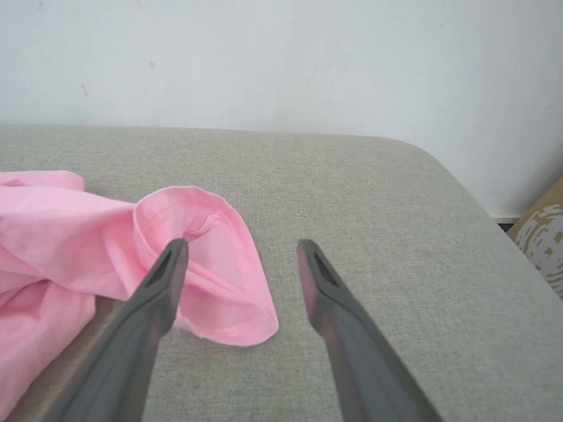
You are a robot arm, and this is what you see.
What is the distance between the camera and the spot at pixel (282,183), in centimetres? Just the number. 31.8
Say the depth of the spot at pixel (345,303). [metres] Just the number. 0.082
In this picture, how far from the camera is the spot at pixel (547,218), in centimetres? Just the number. 72.5
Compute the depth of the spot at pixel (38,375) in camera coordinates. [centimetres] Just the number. 14.8
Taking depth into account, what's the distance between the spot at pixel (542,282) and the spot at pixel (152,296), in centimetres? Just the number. 35.3
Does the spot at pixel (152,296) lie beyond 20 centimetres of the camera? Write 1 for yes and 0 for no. 0
